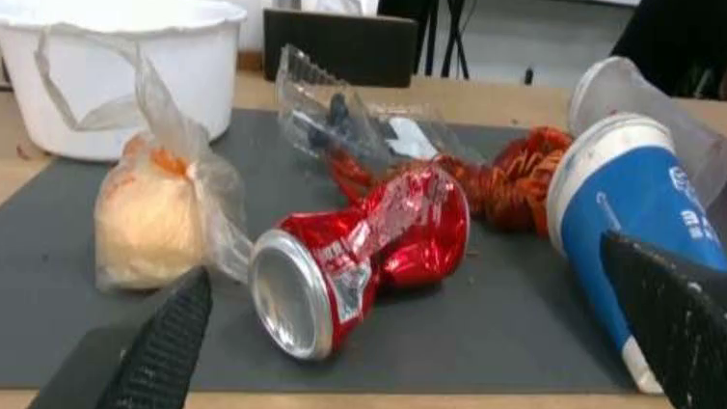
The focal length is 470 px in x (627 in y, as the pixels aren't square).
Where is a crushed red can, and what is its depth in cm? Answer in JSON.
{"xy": [320, 268], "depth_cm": 22.2}
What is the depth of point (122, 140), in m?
0.391
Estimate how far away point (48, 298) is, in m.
0.265
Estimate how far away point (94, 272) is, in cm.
28.8
